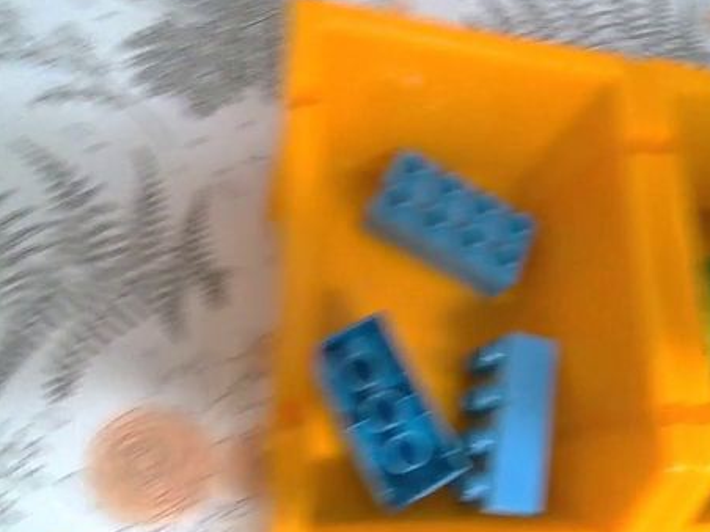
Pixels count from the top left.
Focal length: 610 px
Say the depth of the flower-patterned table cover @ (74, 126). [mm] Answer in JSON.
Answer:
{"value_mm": 233}
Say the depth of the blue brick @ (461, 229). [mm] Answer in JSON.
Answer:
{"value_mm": 237}
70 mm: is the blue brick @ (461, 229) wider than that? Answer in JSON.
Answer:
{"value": false}
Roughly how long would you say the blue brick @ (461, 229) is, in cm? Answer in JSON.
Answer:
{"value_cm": 6.4}
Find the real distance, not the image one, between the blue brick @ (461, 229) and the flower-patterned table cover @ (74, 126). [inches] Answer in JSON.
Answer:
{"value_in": 6.0}
